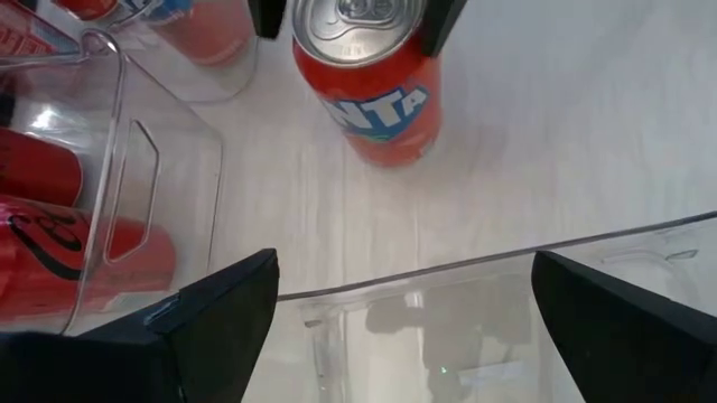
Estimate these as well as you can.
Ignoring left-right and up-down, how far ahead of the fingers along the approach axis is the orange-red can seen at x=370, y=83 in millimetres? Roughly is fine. Something like 53 mm.
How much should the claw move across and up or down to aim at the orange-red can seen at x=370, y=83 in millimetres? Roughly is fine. Needs 7 mm left and 52 mm up to point at the orange-red can seen at x=370, y=83.
